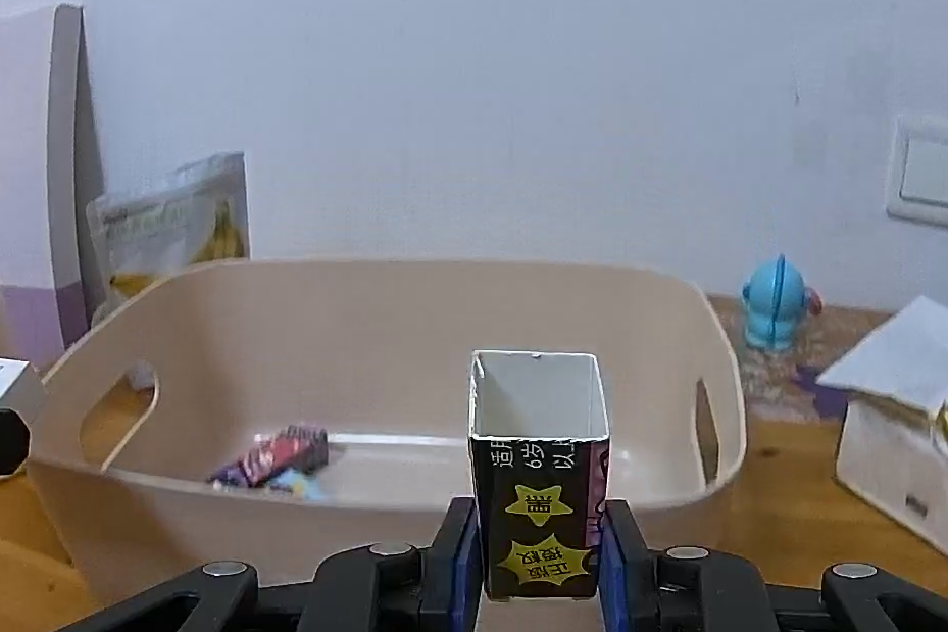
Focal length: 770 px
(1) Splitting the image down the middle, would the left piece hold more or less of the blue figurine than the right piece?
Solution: Less
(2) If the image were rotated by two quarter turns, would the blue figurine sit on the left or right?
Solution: Left
